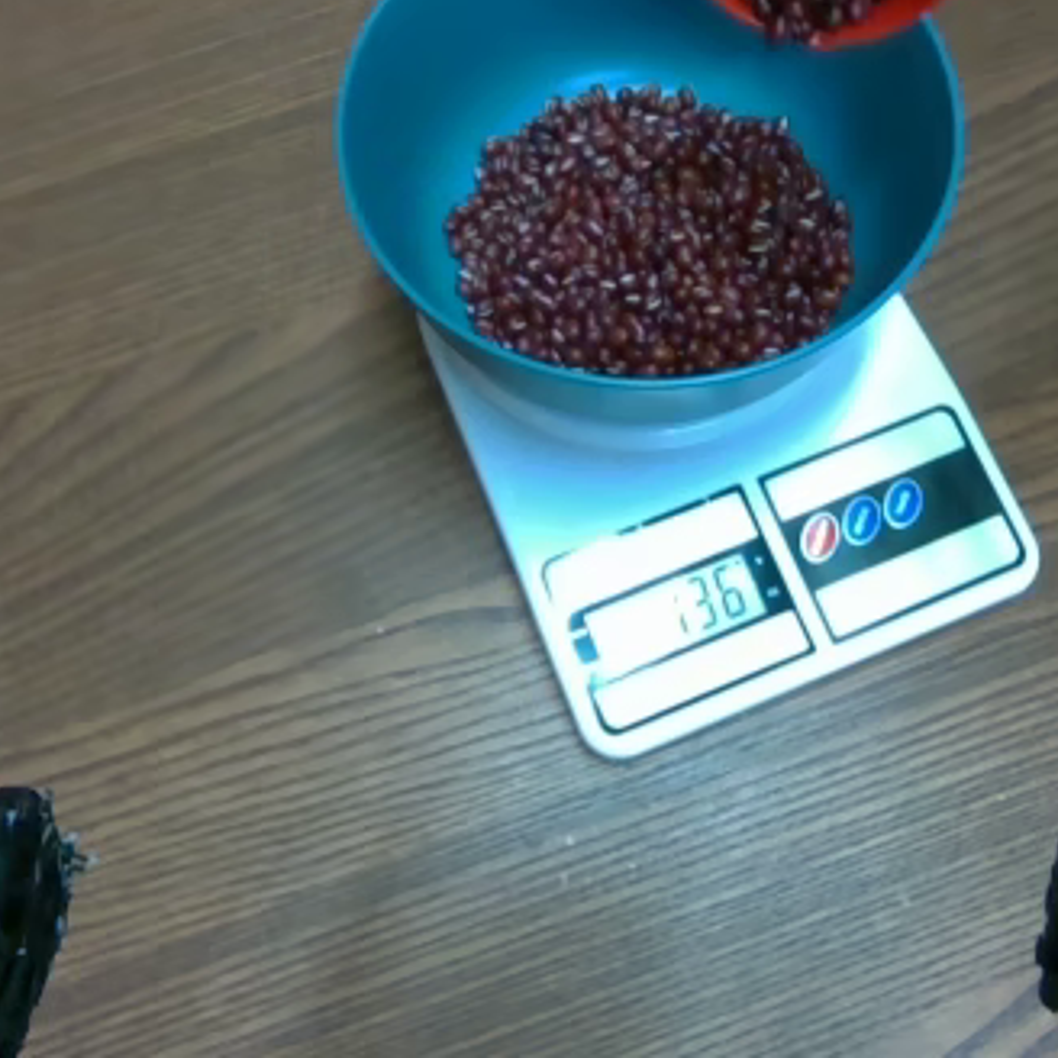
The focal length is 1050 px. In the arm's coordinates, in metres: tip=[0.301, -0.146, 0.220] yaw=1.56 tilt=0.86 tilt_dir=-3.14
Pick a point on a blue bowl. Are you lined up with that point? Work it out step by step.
Blue bowl: pixel (546, 8)
Going straight down, the gripper lands at: (582, 901)
Offset right in the image ≈ -0.013 m
Offset up in the image ≈ 0.264 m
Image right, in the arm's axes = (cos(yaw), sin(yaw)) = (cos(1.56), sin(1.56)) = (0.011, 1.000)
Image up, in the arm's axes = (-sin(yaw), cos(yaw)) = (-1.000, 0.011)
Move = offset right · image right + offset up · image up = -0.013 · (0.011, 1.000) + 0.264 · (-1.000, 0.011) = (-0.264, -0.010) m
Target = tip + move = (0.301, -0.146) + (-0.264, -0.010) = (0.037, -0.156) m
Distance to move = √((-0.264)² + (-0.010)²) = 0.264 m
Lined up (within 0.02 m)? 0.264 ≥ 0.02, so no
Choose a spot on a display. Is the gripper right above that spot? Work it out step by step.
Display: pixel (695, 604)
Going straight down, the gripper lands at: (582, 901)
Offset right in the image ≈ 0.034 m
Offset up in the image ≈ 0.083 m
Image right, in the arm's axes = (cos(yaw), sin(yaw)) = (cos(1.56), sin(1.56)) = (0.011, 1.000)
Image up, in the arm's axes = (-sin(yaw), cos(yaw)) = (-1.000, 0.011)
Move = offset right · image right + offset up · image up = 0.034 · (0.011, 1.000) + 0.083 · (-1.000, 0.011) = (-0.083, 0.035) m
Target = tip + move = (0.301, -0.146) + (-0.083, 0.035) = (0.218, -0.111) m
Distance to move = √((-0.083)² + 0.035²) = 0.090 m
Lined up (within 0.02 m)? 0.090 ≥ 0.02, so no
